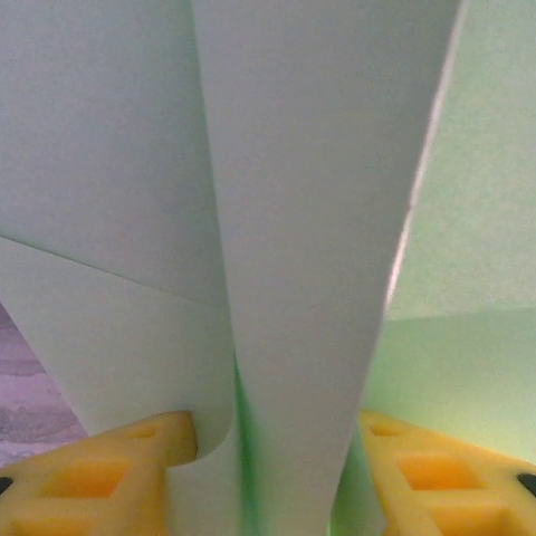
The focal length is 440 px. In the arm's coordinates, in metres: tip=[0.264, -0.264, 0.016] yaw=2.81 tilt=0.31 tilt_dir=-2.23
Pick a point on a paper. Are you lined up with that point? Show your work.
Paper: pixel (297, 248)
Spot straight below the gripper: (260, 433)
Offset right in the image ≈ 0.005 m
Offset up in the image ≈ 0.042 m
Image right, in the arm's axes = (cos(yaw), sin(yaw)) = (cos(2.81), sin(2.81)) = (-0.946, 0.326)
Image up, in the arm's axes = (-sin(yaw), cos(yaw)) = (-0.326, -0.946)
Move = offset right · image right + offset up · image up = 0.005 · (-0.946, 0.326) + 0.042 · (-0.326, -0.946) = (-0.018, -0.038) m
New position = tip + move = (0.264, -0.264) + (-0.018, -0.038) = (0.246, -0.302) m
Length of the move = √((-0.018)² + (-0.038)²) = 0.042 m
Lined up (within 0.02 m)? 0.042 ≥ 0.02, so no
